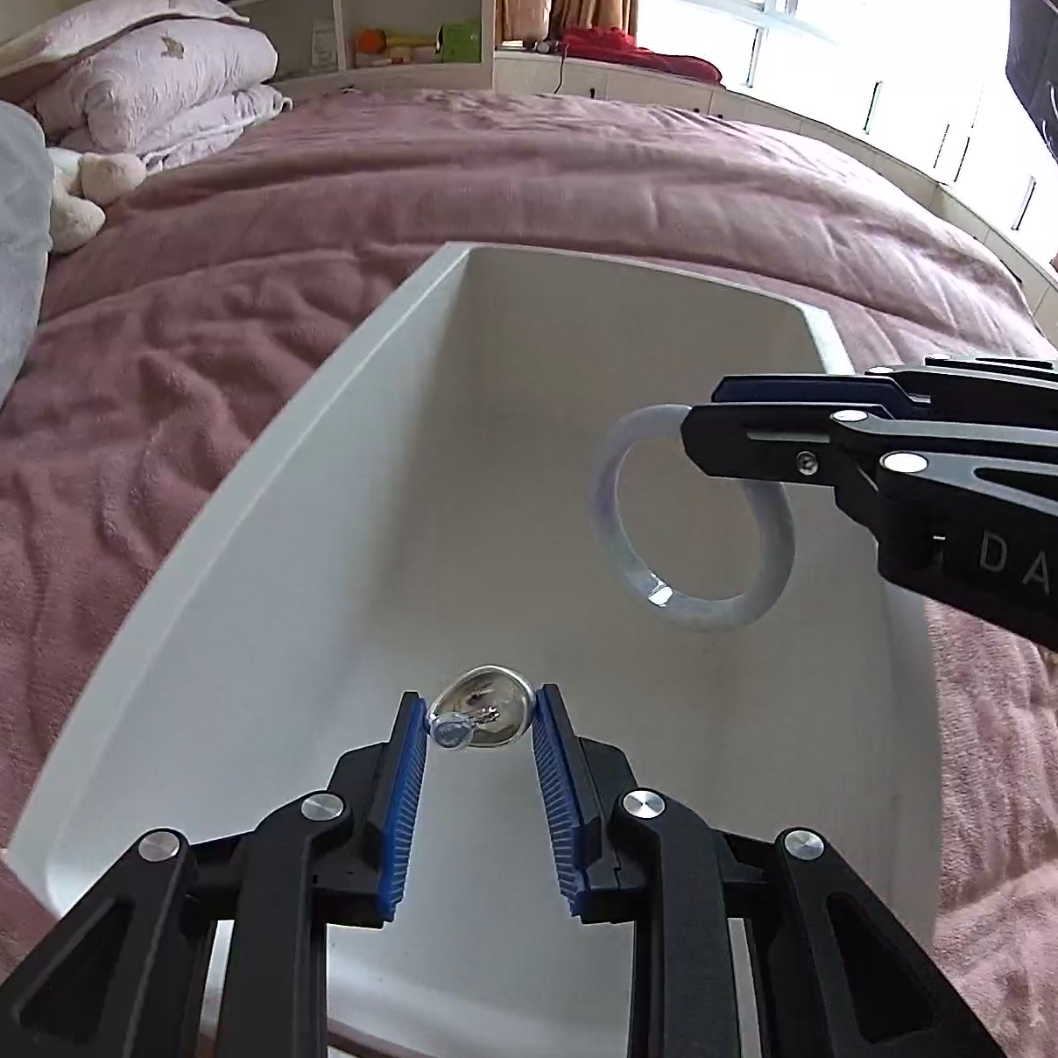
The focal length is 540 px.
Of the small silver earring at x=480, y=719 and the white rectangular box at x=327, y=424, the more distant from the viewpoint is the white rectangular box.
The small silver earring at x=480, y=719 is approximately 2.3 centimeters in width.
